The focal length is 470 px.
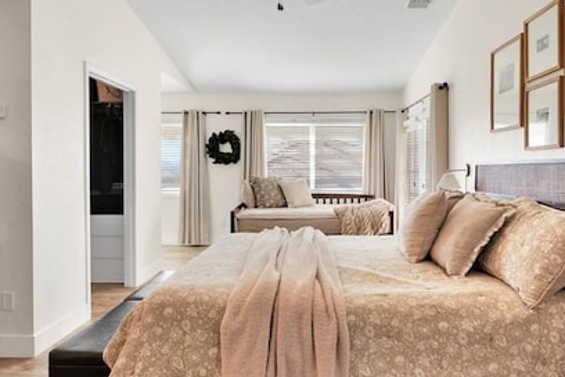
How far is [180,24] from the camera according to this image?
489cm

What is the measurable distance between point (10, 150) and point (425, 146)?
405 centimetres

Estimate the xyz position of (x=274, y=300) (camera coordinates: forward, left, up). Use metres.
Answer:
(1.84, 0.03, -0.44)

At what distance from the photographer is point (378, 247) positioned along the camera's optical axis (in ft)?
10.1

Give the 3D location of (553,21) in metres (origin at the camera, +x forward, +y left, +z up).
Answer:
(2.46, -1.48, 0.91)

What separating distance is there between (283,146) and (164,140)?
6.15 feet

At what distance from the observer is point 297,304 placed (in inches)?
71.5

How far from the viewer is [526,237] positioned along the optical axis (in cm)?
199

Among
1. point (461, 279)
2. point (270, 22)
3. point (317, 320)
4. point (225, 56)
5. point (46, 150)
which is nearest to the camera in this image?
point (317, 320)

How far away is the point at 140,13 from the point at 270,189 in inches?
102

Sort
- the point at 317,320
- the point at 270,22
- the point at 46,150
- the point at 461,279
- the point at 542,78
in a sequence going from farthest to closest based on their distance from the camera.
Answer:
the point at 270,22, the point at 46,150, the point at 542,78, the point at 461,279, the point at 317,320

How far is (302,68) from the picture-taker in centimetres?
606

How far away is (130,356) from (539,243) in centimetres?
169

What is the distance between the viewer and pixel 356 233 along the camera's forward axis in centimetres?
547

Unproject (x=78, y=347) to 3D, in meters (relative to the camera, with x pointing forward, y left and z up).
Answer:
(2.13, 0.89, -0.70)

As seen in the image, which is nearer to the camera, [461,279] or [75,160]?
[461,279]

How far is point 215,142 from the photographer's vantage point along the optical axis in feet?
23.9

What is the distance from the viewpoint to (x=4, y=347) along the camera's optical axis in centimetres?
312

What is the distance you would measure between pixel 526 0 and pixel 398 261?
181 cm

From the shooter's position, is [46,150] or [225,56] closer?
[46,150]

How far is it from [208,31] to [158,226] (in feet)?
7.34

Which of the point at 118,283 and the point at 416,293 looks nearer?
the point at 416,293

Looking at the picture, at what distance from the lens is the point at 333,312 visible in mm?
1790
